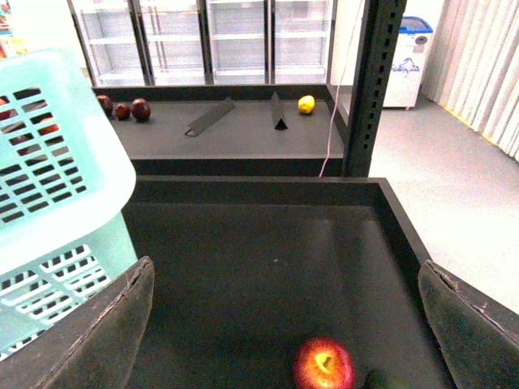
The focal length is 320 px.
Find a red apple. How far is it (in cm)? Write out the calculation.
Pixel: (323, 365)
Opposite edges: (294, 363), (352, 363)
Size in the image = 352 - 294 = 58 px
True size ≈ 7.6 cm
Depth = focal length · true size / size in the image = 320 · 7.6 / 58 = 41.9 cm
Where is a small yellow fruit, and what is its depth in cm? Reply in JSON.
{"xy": [306, 103], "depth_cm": 133.1}
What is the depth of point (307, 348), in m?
0.440
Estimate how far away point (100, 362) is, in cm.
7.2
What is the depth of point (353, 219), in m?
0.767
